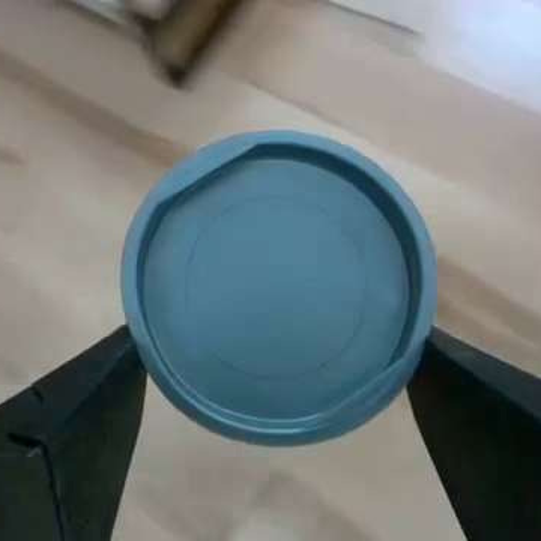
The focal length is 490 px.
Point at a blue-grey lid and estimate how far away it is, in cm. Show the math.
Location: (280, 257)
Edges: (122, 287), (435, 287)
Size in the image = 435 - 122 = 313 px
Real size ≈ 6.4 cm
Distance = focal length * real size / size in the image = 490 * 6.4 / 313 = 10.0 cm
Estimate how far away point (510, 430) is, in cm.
7.1
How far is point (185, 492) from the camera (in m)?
0.200
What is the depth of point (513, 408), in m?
0.069
